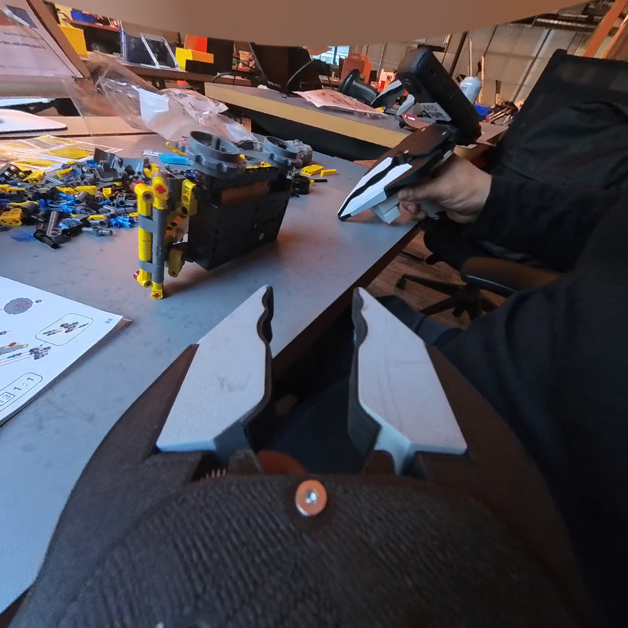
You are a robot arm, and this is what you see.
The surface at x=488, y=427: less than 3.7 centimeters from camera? No.
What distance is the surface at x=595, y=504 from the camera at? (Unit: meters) Approximately 0.114 meters.
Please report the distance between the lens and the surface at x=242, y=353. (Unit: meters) Approximately 0.088 meters.
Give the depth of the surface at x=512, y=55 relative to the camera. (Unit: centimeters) Approximately 490.9 centimeters.
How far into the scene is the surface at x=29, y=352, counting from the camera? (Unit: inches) Approximately 5.8 inches.
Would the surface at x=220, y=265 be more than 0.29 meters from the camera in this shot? No.
